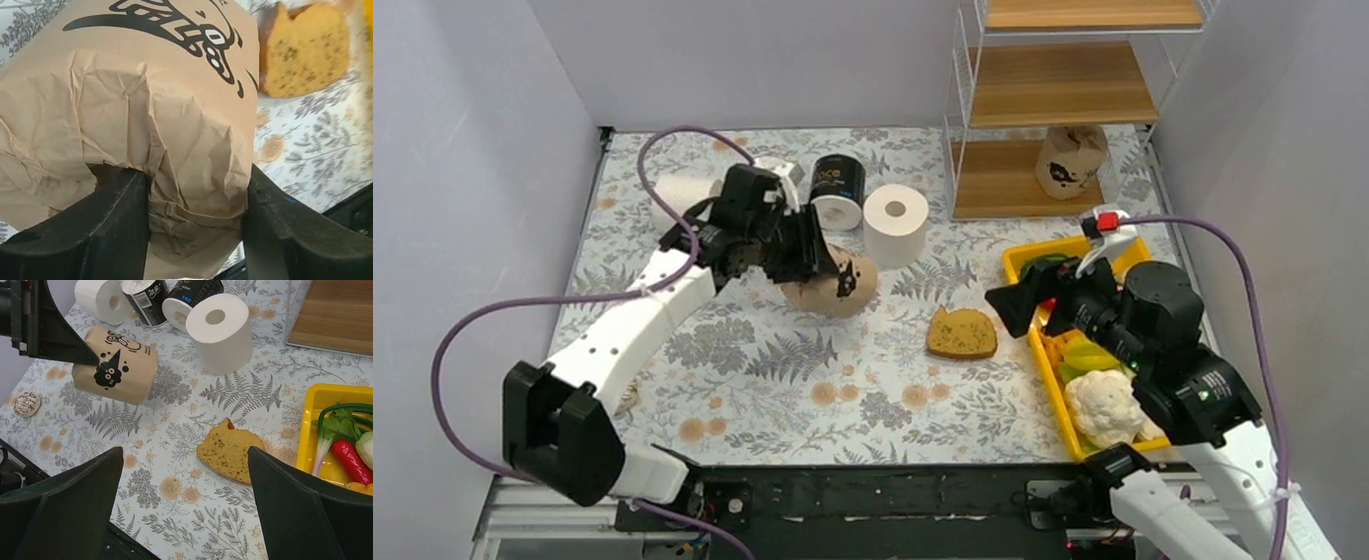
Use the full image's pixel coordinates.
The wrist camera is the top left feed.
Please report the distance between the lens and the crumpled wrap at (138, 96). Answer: ~10.9 cm
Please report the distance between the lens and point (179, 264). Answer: ~14.3 cm
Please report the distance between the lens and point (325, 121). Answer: ~43.4 cm
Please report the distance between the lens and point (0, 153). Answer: ~11.7 cm
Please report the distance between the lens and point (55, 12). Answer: ~26.8 cm
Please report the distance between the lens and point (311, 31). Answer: ~35.3 cm
